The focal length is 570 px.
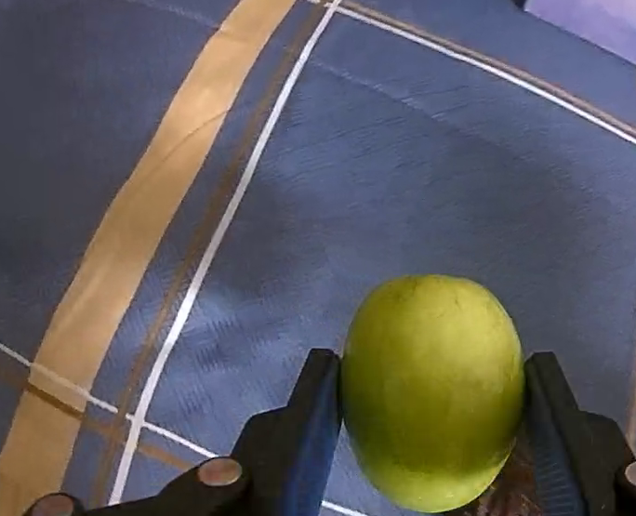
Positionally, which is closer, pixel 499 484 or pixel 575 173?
pixel 499 484

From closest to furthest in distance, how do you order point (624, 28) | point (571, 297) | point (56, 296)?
point (56, 296), point (571, 297), point (624, 28)

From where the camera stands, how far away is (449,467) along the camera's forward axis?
0.100 metres

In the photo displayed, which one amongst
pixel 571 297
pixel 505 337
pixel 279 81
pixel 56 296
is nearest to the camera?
pixel 505 337

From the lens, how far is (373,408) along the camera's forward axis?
10.2 centimetres

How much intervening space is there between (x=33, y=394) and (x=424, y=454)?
15.3 centimetres

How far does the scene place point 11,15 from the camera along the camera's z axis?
25.2 cm

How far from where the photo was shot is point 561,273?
235 mm

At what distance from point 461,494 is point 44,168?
204 mm

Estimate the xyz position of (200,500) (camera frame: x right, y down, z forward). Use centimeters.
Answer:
(-1.7, 3.3, 7.3)

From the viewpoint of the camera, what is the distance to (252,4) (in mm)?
273

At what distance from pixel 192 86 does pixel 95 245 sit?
86 mm

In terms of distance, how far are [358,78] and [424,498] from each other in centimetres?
20.4

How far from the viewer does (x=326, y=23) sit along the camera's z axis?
0.275 meters

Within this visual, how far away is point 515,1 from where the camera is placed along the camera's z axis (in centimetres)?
31.0

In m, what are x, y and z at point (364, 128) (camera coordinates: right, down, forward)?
(0.020, -0.058, 0.251)

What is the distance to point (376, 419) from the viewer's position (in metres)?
0.101

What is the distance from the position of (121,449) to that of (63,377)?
3.3 cm

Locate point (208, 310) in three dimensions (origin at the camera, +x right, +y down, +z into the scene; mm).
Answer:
(-41, 20, 210)

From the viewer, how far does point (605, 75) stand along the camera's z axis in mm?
295

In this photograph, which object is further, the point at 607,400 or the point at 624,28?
the point at 624,28

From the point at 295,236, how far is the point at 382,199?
0.135 feet
